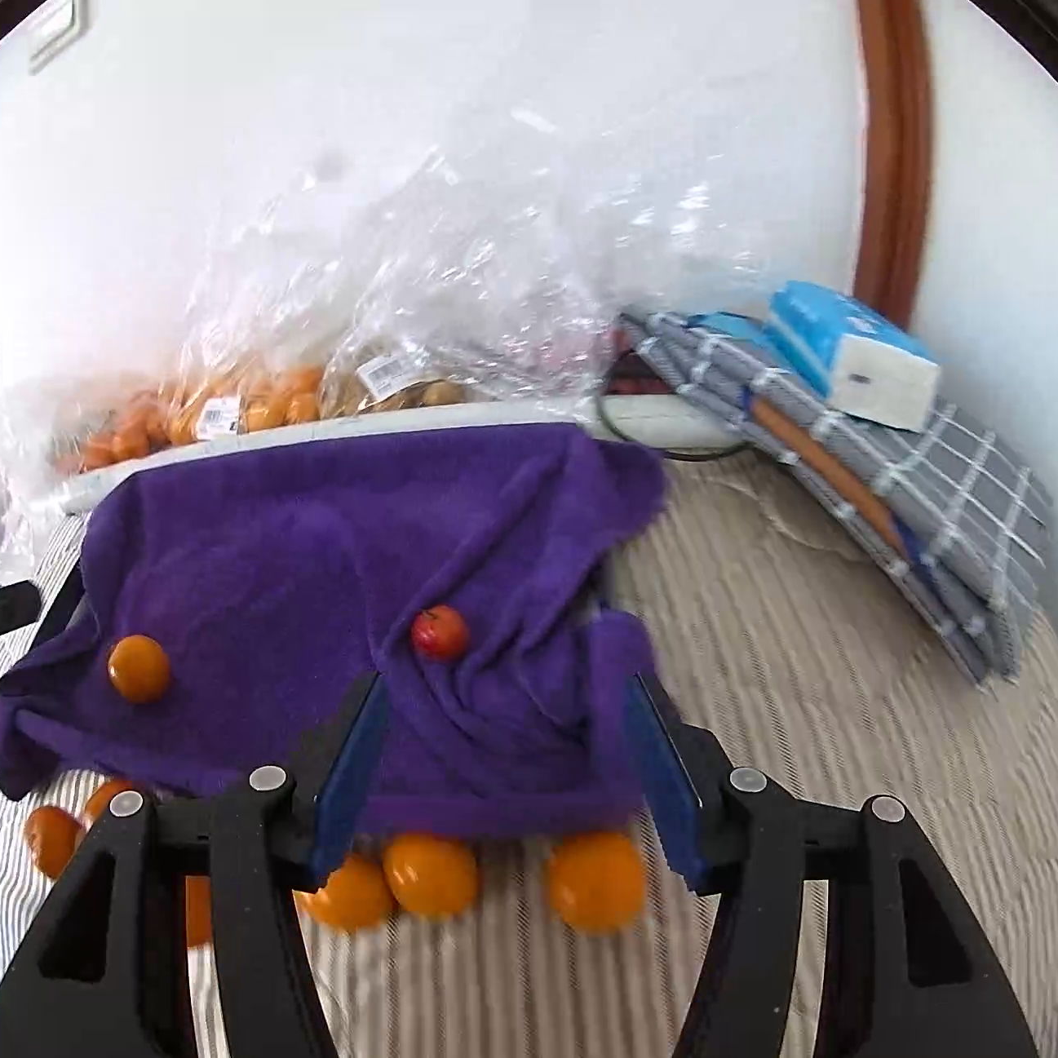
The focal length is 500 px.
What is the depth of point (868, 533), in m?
0.21
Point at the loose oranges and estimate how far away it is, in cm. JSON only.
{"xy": [433, 875], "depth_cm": 13.4}
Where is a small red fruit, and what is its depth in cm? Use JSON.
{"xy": [439, 632], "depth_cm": 20.4}
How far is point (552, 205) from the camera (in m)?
0.26
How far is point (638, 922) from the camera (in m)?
0.14
